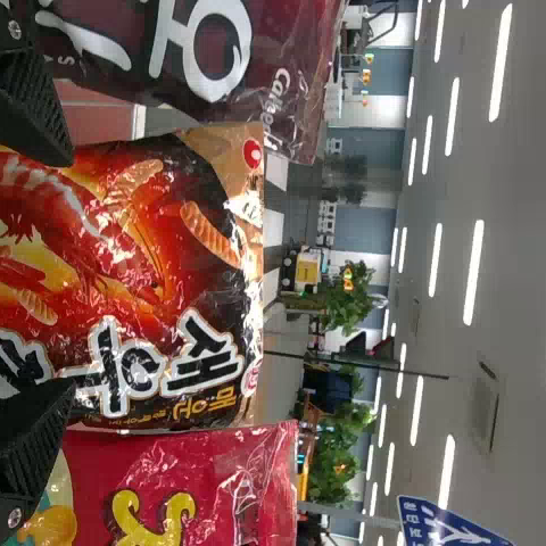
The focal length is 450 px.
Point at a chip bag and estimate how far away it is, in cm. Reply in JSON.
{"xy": [220, 59], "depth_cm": 21.0}
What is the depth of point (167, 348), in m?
0.210
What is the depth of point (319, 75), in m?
0.241
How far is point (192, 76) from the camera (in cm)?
20.8
